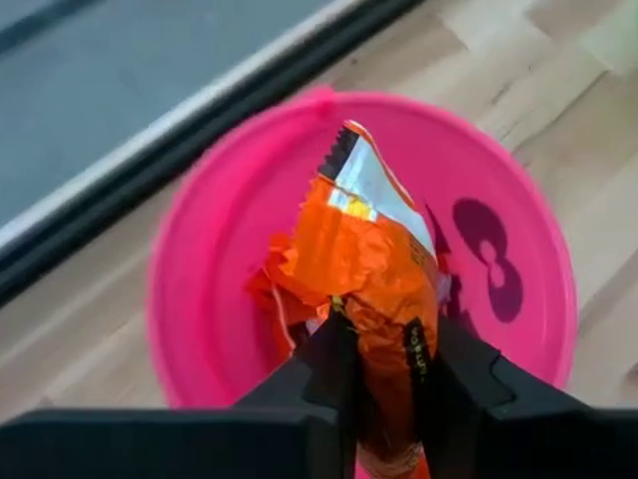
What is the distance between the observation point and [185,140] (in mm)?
272

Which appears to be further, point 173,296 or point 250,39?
point 250,39

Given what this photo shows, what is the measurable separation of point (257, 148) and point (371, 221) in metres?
0.100

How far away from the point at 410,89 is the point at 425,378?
25.6cm

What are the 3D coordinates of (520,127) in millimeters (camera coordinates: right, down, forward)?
(139, -77, 288)

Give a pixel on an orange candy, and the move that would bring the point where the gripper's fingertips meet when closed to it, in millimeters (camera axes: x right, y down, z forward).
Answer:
(383, 349), offset (-5, 0, -30)

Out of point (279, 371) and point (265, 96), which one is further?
point (265, 96)

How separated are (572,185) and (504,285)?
0.146 metres

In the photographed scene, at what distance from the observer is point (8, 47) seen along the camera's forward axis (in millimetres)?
1291

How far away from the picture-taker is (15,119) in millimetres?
1228

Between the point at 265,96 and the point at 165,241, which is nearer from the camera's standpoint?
the point at 165,241

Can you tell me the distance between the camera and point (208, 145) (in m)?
0.277

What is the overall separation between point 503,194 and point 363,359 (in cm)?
11.4

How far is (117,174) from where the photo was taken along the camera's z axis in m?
0.264

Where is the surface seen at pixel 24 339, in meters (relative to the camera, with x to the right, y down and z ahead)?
(-0.166, 0.057, 0.250)

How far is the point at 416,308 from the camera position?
0.077 metres

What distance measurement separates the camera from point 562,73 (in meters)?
0.299

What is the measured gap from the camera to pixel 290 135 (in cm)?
17.4
